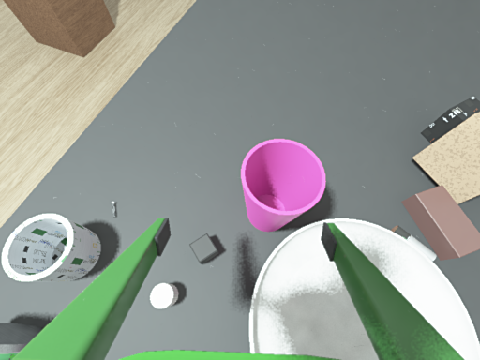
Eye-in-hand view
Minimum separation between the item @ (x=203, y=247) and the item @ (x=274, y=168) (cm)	5
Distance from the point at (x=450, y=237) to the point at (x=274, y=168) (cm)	22
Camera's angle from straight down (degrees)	25
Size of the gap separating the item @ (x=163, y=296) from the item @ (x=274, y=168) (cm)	11
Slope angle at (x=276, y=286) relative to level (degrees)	20
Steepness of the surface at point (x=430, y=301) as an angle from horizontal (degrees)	25
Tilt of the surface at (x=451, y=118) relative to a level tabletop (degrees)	89
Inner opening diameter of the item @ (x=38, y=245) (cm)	5
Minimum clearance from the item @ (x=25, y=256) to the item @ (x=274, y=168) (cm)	17
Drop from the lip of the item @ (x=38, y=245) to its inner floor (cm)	6
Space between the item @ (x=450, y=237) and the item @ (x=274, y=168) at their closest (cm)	15
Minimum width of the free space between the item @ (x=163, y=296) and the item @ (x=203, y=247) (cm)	4
